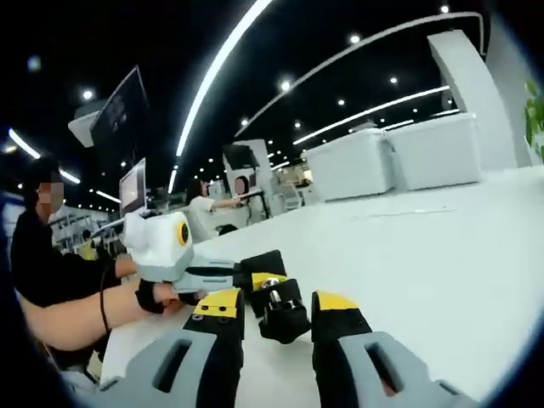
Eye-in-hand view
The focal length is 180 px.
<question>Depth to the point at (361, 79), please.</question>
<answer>The depth of the point at (361, 79) is 9.6 ft.</answer>
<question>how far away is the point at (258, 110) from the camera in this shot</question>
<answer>Measured from the camera, the point at (258, 110) is 11.7 ft away.</answer>
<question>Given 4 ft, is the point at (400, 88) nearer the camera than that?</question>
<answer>nope</answer>
